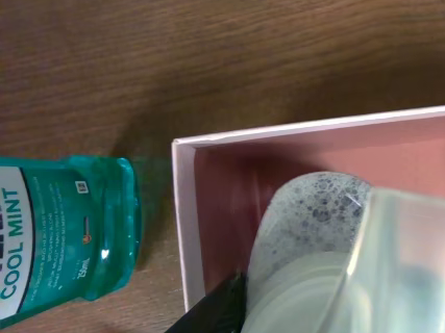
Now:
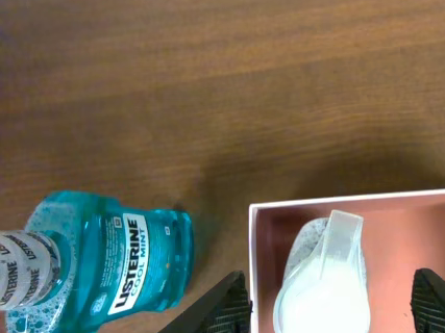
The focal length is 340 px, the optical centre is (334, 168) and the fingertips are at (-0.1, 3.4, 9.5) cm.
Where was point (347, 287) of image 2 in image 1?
out of view
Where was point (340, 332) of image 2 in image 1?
out of view
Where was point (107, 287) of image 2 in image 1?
out of view
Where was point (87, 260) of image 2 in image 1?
out of view
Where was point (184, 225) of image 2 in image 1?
[124, 175]
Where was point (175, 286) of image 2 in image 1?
[116, 264]
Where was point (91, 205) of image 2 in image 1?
out of view
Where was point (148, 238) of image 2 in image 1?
[29, 204]
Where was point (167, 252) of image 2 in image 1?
[83, 219]
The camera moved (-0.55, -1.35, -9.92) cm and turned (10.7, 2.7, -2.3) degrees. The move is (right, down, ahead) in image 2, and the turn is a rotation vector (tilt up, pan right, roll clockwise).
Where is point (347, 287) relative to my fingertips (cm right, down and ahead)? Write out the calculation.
Match in image 1: out of view, so can't triangulate
Depth ≈ 12.8 cm
Right of the camera = (x - centre x) · depth / focal length = (347 - 334) · 12.8 / 340 = 0.5 cm
Down from the camera = (y - centre y) · depth / focal length = (287 - 168) · 12.8 / 340 = 4.5 cm
Offset = (right, down, depth) - fingertips = (0.5, 4.5, 12.8) - (-0.1, 3.4, 9.5) = (0.6, 1.1, 3.3) cm
Between the fingers? no
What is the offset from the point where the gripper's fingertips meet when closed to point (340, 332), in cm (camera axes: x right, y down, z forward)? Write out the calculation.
Match in image 1: out of view, so can't triangulate
Depth ≈ 12.2 cm
Right of the camera = (x - centre x) · depth / focal length = (340 - 334) · 12.2 / 340 = 0.2 cm
Down from the camera = (y - centre y) · depth / focal length = (332 - 168) · 12.2 / 340 = 5.9 cm
Offset = (right, down, depth) - fingertips = (0.2, 5.9, 12.2) - (-0.1, 3.4, 9.5) = (0.3, 2.5, 2.7) cm
Between the fingers? no
